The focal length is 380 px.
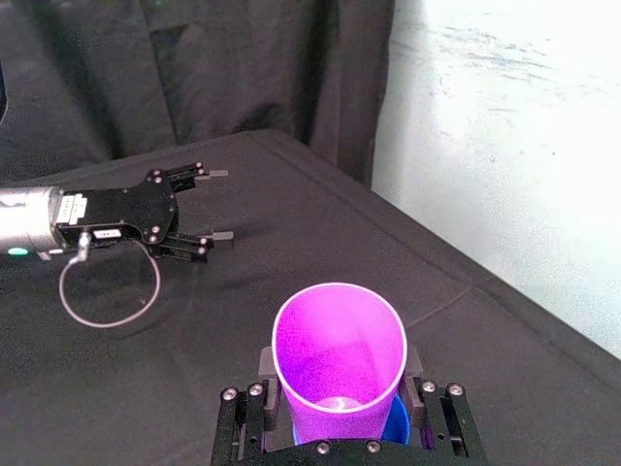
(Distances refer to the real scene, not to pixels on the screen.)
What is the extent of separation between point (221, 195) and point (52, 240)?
0.990ft

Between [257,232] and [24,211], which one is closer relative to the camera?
[24,211]

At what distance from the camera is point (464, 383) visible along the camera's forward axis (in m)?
0.331

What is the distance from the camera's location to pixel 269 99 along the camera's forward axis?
31.02 inches

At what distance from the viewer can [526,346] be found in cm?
36.0

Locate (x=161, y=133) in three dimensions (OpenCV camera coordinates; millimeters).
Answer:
(-313, -217, 780)

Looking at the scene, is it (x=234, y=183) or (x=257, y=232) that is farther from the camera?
(x=234, y=183)

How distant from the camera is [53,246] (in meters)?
0.328

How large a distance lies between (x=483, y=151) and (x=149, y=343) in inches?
25.54

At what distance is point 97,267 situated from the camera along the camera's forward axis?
468 mm

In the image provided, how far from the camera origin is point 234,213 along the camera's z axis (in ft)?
1.852

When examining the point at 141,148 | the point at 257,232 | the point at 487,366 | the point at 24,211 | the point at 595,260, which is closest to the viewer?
the point at 24,211

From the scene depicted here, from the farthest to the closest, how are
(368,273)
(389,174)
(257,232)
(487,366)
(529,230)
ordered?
1. (389,174)
2. (529,230)
3. (257,232)
4. (368,273)
5. (487,366)

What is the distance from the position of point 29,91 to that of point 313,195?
0.505 m

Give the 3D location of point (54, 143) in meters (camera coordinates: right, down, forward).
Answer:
(-0.468, -0.173, 0.682)

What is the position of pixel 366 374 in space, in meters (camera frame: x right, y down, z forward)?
(0.027, 0.070, 0.197)

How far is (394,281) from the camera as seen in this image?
0.439 meters

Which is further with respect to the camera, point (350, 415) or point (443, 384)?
point (443, 384)

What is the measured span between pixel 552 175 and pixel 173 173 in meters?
0.575

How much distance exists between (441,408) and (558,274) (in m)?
0.627

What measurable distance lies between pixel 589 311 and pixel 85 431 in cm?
71.3

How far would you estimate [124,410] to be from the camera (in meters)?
0.319

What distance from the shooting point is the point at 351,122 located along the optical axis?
2.665 ft
